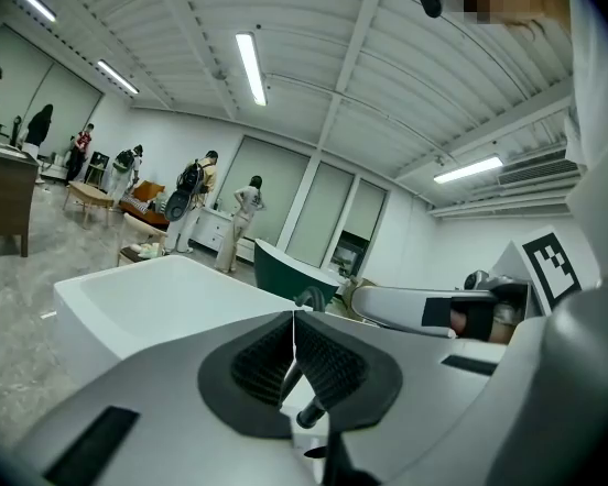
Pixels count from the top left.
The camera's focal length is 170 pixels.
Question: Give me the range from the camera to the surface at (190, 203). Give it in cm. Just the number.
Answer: 207.9

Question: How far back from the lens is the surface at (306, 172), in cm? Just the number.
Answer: 314.1

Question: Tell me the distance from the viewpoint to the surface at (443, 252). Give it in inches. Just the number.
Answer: 119.1

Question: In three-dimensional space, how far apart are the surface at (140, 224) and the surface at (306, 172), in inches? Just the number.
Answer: 116.5

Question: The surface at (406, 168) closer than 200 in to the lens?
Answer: yes

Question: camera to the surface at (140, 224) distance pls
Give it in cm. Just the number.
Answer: 69.8

